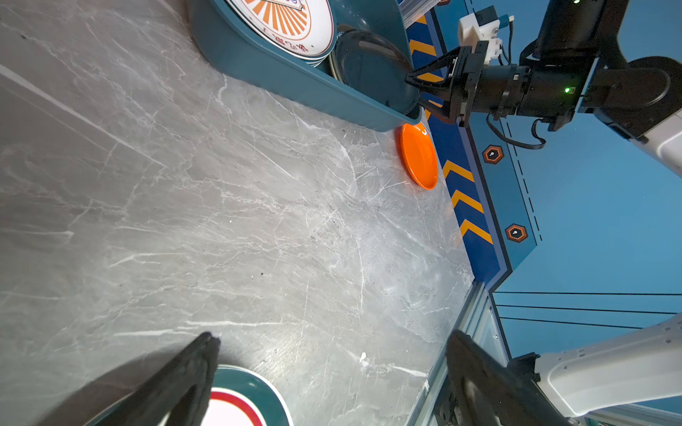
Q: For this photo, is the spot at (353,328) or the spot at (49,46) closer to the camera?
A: The closer one is the spot at (49,46).
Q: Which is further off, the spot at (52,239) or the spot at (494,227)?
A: It would be the spot at (494,227).
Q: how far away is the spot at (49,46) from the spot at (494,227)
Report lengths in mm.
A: Approximately 802 millimeters.
